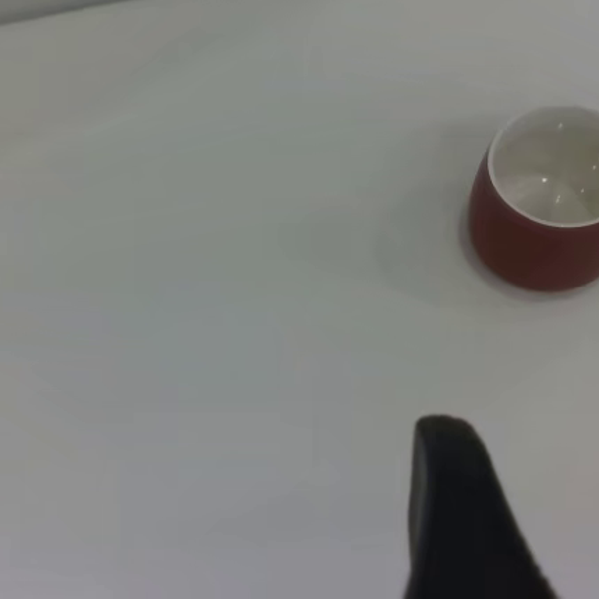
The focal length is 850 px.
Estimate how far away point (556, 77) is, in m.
0.588
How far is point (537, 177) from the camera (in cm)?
54.8
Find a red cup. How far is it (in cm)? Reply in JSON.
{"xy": [560, 188], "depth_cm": 54.2}
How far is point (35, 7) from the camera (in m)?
0.698
